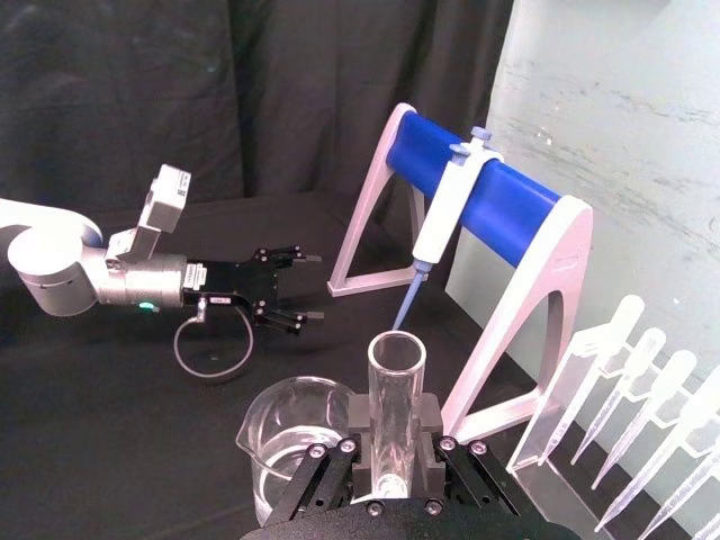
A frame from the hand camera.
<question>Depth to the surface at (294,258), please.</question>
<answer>21 in.</answer>
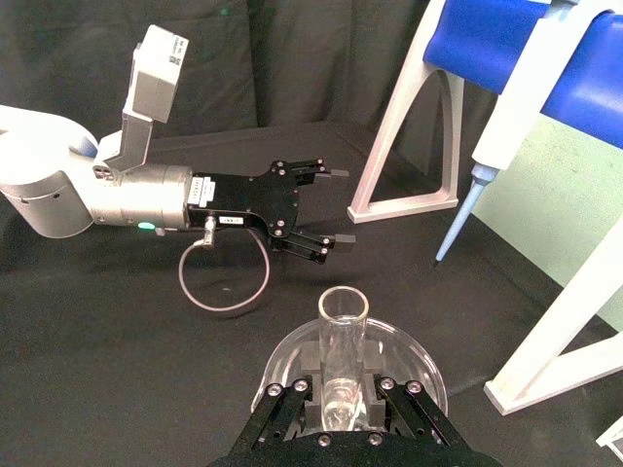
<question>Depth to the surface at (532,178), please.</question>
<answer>30 in.</answer>
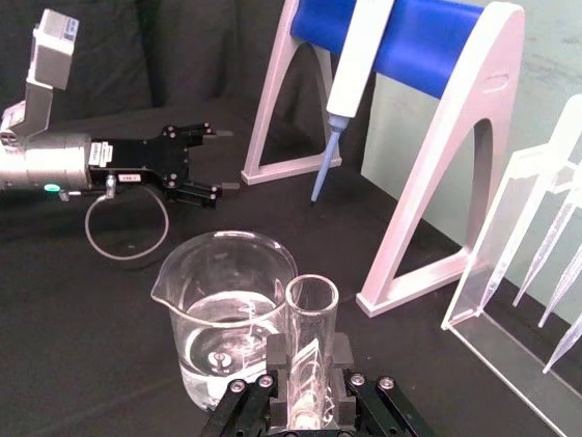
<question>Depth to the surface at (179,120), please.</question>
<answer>31 in.</answer>
